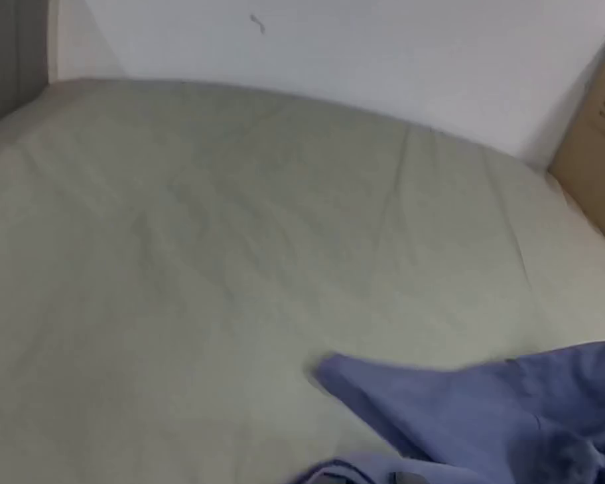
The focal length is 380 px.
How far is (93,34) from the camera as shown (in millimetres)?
876

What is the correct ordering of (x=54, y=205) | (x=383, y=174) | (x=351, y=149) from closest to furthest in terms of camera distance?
(x=54, y=205) < (x=383, y=174) < (x=351, y=149)

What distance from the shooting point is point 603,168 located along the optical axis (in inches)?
30.12

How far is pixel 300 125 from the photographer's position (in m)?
0.75

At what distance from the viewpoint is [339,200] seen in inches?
20.68

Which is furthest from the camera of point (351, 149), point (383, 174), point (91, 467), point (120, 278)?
point (351, 149)

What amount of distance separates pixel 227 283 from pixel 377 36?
0.81 metres

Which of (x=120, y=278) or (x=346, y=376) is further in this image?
(x=120, y=278)

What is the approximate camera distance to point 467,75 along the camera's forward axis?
906 millimetres

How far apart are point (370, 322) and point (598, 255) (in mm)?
585

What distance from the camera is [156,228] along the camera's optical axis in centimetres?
41.2

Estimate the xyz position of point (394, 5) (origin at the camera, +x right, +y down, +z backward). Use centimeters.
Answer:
(19.7, -60.6, -82.5)

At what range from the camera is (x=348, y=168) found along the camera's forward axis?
2.028 ft

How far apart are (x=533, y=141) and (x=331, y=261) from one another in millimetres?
940

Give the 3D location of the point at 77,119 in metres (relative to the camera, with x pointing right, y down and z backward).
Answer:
(-0.453, -0.260, -0.663)

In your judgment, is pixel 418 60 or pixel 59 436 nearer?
pixel 59 436

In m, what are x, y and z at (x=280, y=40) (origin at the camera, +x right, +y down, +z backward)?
(-0.073, -0.520, -0.900)

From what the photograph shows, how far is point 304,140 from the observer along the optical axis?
68.7 centimetres

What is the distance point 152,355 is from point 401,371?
20.5cm

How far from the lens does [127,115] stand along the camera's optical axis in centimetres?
68.6

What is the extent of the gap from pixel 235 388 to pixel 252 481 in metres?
0.07

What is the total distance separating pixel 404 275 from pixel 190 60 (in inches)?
33.63

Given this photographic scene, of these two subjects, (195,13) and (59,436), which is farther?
(195,13)
